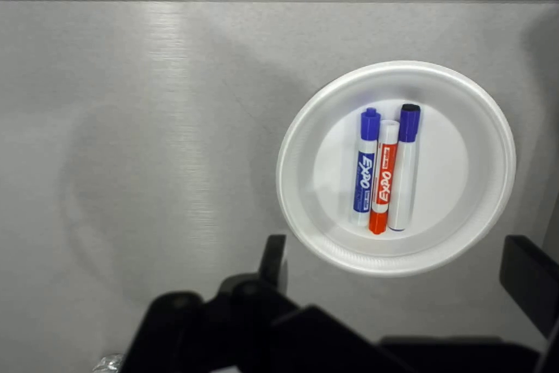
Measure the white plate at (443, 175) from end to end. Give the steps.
Actual span ≈ 22.3 cm
Endpoints: (275, 168), (515, 168)
Span in pixels = 515 - 275 = 240 px
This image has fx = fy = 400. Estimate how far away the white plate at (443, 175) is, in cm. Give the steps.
Distance = focal length × actual span / span in pixels = 400 × 22.3 / 240 = 37.2 cm
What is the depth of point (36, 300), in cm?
49.9
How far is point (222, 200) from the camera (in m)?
0.425
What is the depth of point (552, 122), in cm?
37.7
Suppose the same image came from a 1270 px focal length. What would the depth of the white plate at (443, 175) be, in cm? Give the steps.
Distance = focal length × actual span / span in pixels = 1270 × 22.3 / 240 = 118.0 cm
